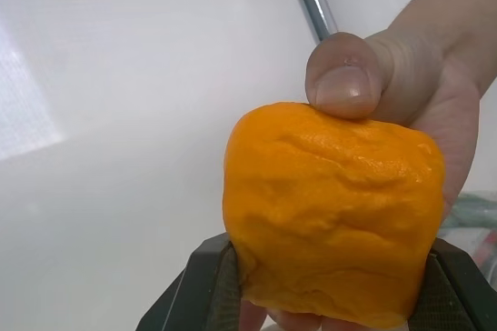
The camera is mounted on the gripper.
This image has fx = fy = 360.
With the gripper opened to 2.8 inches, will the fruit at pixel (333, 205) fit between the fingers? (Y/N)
Y
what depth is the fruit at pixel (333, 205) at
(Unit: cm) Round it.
8 centimetres
